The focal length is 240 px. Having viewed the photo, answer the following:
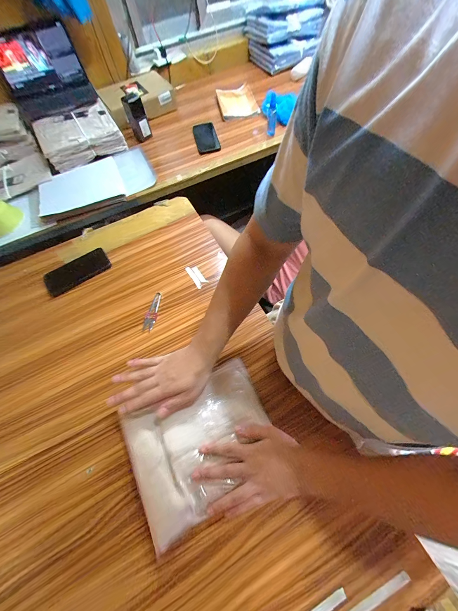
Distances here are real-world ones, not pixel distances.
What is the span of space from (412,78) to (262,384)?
0.459 meters

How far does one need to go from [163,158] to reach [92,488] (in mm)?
954

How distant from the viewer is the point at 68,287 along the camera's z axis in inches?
24.77

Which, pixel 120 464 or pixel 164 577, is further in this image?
pixel 120 464

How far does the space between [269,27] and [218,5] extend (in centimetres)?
24.5

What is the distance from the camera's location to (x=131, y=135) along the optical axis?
0.974 meters

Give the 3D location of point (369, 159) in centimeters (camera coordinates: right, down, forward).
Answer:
(10.1, -10.4, 17.3)

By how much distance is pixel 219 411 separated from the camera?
453 mm

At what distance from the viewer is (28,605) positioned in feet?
1.194

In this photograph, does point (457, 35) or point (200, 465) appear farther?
point (200, 465)

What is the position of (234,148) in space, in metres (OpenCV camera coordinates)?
(0.021, -0.554, 0.852)

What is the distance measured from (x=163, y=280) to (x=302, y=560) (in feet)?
1.949

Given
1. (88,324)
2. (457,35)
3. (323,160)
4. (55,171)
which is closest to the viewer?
(457,35)

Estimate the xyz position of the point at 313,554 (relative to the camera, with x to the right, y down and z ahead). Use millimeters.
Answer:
(130, 383, 373)

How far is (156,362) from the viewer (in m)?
0.466

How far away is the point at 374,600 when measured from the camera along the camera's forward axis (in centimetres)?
34.7

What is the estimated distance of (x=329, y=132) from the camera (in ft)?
0.644

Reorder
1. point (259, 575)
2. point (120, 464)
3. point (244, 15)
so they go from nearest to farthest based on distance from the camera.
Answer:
point (259, 575), point (120, 464), point (244, 15)

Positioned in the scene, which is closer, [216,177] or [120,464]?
[120,464]

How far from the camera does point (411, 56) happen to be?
14.9 centimetres

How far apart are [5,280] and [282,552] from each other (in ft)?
2.798

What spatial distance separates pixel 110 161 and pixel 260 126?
557 millimetres

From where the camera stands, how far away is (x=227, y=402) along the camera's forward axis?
0.462 m
